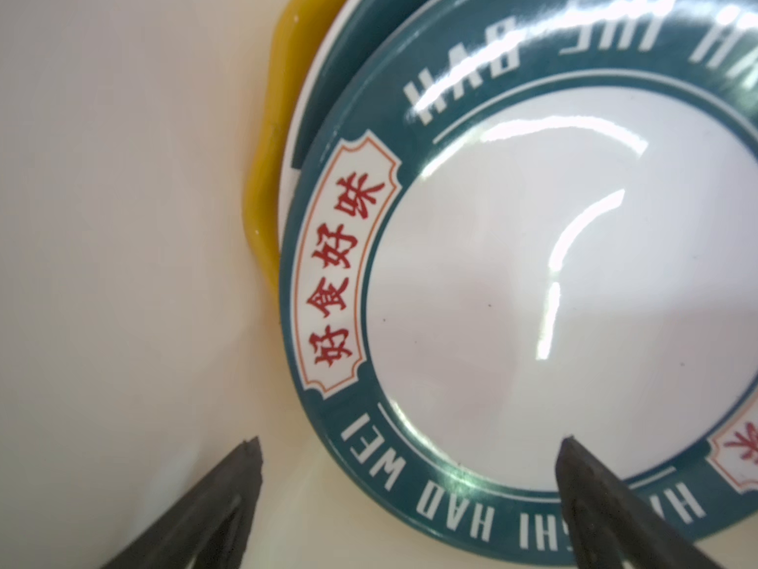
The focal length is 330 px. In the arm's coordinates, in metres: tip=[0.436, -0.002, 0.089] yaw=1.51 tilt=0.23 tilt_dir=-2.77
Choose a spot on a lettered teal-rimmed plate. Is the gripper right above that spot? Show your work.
Lettered teal-rimmed plate: at (577, 285)
Spot straight below the gripper: (415, 397)
Gap right in the image ≈ 0.053 m
Gap up in the image ≈ 0.040 m
Image right, in the arm's axes = (cos(yaw), sin(yaw)) = (cos(1.51), sin(1.51)) = (0.061, 0.998)
Image up, in the arm's axes = (-sin(yaw), cos(yaw)) = (-0.998, 0.061)
Move = gap right · image right + gap up · image up = 0.053 · (0.061, 0.998) + 0.040 · (-0.998, 0.061) = (-0.037, 0.055) m
Goal = tip + move = (0.436, -0.002) + (-0.037, 0.055) = (0.399, 0.053) m
Distance to move = √((-0.037)² + 0.055²) = 0.066 m
Lined up (within 0.02 m)? 0.066 ≥ 0.02, so no
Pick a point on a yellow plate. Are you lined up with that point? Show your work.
Yellow plate: at (268, 184)
Spot straight below the gripper: (415, 397)
Gap right in the image ≈ -0.043 m
Gap up in the image ≈ 0.070 m
Image right, in the arm's axes = (cos(yaw), sin(yaw)) = (cos(1.51), sin(1.51)) = (0.061, 0.998)
Image up, in the arm's axes = (-sin(yaw), cos(yaw)) = (-0.998, 0.061)
Move = gap right · image right + gap up · image up = -0.043 · (0.061, 0.998) + 0.070 · (-0.998, 0.061) = (-0.072, -0.039) m
Goal = tip + move = (0.436, -0.002) + (-0.072, -0.039) = (0.364, -0.041) m
Distance to move = √((-0.072)² + (-0.039)²) = 0.082 m
Lined up (within 0.02 m)? 0.082 ≥ 0.02, so no
